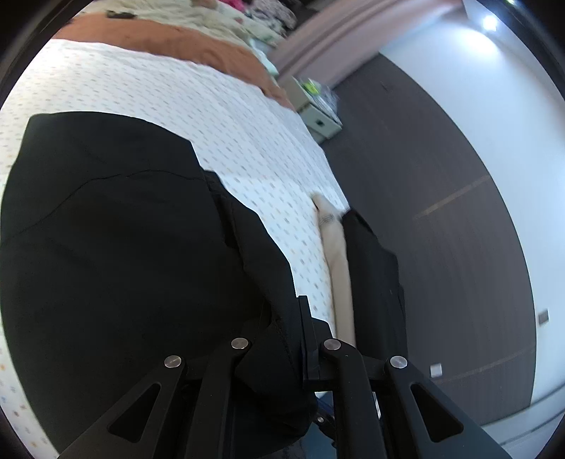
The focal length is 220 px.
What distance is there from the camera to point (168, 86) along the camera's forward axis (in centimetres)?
37.1

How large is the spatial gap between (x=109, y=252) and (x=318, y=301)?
0.36 meters

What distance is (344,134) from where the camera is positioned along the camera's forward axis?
1521 millimetres

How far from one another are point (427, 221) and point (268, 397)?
147.5 cm

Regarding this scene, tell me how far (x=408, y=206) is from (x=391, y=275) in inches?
39.32

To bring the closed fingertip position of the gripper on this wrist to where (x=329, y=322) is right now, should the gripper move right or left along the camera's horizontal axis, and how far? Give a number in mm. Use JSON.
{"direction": "right", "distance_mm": 90}

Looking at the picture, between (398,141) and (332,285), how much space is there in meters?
1.35

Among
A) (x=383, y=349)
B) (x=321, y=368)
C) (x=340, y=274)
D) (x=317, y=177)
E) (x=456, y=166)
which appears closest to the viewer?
(x=321, y=368)

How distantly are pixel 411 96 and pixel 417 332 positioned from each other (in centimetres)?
172.1

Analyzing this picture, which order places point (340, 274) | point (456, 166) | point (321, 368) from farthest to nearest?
1. point (456, 166)
2. point (340, 274)
3. point (321, 368)

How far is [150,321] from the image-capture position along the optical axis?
132 mm

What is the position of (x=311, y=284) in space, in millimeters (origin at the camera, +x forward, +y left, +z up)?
(411, -54, -77)

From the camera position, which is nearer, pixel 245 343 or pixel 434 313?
pixel 245 343

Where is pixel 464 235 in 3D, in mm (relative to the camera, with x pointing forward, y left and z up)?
(1013, -1139, 56)

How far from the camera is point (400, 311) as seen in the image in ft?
1.55

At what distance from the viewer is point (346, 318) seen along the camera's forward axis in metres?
0.40

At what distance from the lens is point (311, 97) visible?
1280 mm

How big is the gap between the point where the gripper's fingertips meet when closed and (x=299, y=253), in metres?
0.29

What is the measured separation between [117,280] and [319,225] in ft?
1.44

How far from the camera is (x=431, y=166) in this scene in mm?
1131

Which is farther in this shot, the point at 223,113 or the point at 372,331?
the point at 223,113

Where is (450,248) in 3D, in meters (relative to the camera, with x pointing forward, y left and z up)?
(1.084, -1.056, -0.026)

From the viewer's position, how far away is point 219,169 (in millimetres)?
383

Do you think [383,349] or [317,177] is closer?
[383,349]

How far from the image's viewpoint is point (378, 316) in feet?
1.24

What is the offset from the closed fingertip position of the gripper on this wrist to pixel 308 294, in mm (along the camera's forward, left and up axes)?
(263, -46, -57)

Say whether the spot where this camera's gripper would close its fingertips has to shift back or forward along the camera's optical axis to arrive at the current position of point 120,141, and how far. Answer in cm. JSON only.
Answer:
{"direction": "forward", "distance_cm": 2.8}
